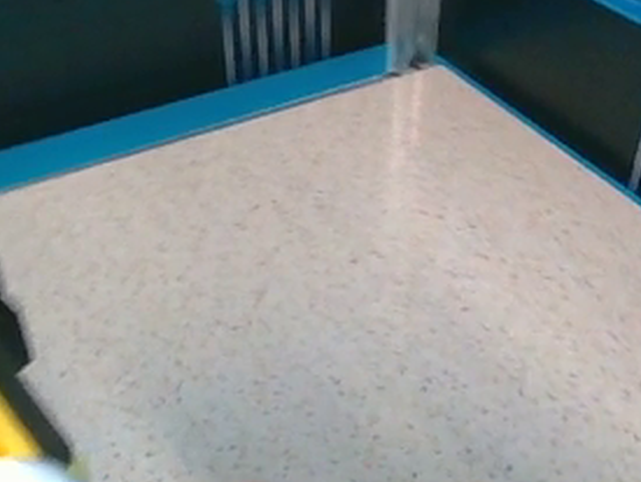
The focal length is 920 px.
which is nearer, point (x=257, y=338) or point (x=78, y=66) Point (x=257, y=338)
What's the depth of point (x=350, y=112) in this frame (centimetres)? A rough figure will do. 88 cm
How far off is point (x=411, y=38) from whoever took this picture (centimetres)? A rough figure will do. 99 cm
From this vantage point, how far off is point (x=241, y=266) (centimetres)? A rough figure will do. 70 cm
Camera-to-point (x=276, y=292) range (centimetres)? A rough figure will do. 68 cm
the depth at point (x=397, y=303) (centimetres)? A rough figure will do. 67 cm
